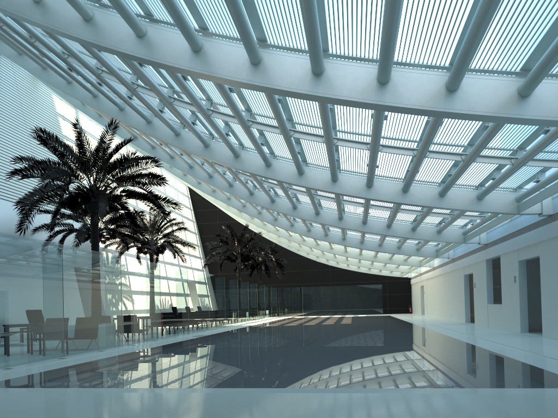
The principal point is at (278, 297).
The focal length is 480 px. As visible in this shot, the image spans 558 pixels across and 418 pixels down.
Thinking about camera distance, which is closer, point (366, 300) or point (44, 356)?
point (44, 356)

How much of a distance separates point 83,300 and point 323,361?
6.55 metres

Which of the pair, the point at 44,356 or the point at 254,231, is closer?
the point at 44,356

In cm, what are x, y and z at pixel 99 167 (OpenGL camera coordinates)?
(-491, 354, -1298)

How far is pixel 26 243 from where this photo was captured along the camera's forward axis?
9.97m

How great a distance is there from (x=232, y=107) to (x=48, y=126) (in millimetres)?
18960

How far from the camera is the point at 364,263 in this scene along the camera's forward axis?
121 ft

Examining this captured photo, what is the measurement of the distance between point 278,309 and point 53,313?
32593 millimetres

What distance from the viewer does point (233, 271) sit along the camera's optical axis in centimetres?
4526

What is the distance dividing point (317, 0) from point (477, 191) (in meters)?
8.17

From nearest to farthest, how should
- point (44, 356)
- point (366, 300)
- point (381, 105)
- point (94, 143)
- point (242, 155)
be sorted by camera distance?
point (381, 105), point (44, 356), point (242, 155), point (94, 143), point (366, 300)

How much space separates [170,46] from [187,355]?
653 centimetres

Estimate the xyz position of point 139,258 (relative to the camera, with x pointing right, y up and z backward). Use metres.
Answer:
(-8.29, 2.29, -28.19)

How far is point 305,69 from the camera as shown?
698cm

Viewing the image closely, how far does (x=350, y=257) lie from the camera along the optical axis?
30993 millimetres

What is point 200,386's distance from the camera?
6.74 metres

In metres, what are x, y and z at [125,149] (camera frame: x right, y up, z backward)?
(-10.71, 10.30, -33.17)

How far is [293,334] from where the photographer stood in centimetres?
1759

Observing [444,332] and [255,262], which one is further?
[255,262]

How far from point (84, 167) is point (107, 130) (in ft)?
5.19

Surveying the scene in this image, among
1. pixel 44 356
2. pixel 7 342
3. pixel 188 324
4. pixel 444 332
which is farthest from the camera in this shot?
pixel 188 324

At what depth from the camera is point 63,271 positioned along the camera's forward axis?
11.2 meters

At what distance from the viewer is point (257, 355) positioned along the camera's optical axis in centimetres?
1077
